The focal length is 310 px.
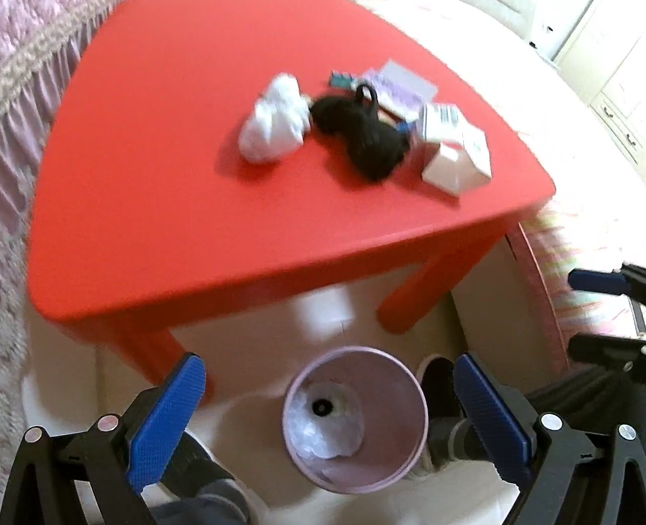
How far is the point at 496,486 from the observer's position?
1.742ft

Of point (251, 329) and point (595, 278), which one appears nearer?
point (595, 278)

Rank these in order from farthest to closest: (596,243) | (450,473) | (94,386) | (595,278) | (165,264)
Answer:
1. (450,473)
2. (94,386)
3. (596,243)
4. (595,278)
5. (165,264)

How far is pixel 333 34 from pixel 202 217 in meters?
0.367

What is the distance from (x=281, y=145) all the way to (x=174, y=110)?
111 millimetres

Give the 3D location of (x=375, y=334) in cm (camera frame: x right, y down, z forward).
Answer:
(11.6, 15.7, 66.2)

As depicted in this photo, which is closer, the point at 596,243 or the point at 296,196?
the point at 296,196

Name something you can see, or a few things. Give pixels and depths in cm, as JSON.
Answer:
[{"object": "pink trash bin", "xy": [356, 417], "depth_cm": 52.8}, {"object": "black cloth wad", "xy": [361, 132], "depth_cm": 18.9}, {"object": "red table", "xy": [164, 193], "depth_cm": 16.5}, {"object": "crumpled white tissue", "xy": [272, 119], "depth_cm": 16.8}]

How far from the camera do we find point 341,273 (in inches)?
7.58

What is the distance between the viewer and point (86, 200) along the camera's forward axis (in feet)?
0.490

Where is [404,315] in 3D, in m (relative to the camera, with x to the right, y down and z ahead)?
(0.168, 0.109, 0.617)

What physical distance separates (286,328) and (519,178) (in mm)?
502

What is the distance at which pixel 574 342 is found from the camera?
0.123 metres

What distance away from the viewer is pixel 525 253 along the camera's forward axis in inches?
16.18

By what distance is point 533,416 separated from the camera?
0.065 meters

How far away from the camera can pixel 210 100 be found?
0.218m

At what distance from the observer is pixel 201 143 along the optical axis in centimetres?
19.1

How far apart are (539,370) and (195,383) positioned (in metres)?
0.521
